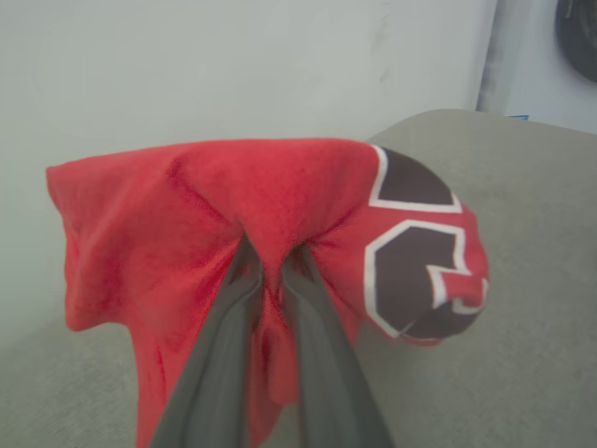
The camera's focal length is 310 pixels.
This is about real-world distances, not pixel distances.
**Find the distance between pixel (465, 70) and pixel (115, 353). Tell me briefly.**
As the crow flies, pixel (465, 70) to pixel (115, 353) is 99.3 centimetres.

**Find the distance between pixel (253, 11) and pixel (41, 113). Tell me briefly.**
As the crow flies, pixel (253, 11) to pixel (41, 113) is 32.4 centimetres.

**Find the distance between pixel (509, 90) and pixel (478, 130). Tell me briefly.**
As the crow flies, pixel (509, 90) to pixel (478, 130) is 79.0 centimetres.

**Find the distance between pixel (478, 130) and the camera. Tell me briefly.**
The z-distance from the camera to pixel (478, 130) is 47.3 centimetres.

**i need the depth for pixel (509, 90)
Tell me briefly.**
Pixel (509, 90) is at a depth of 104.6 centimetres.

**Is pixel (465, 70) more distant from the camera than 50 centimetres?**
Yep

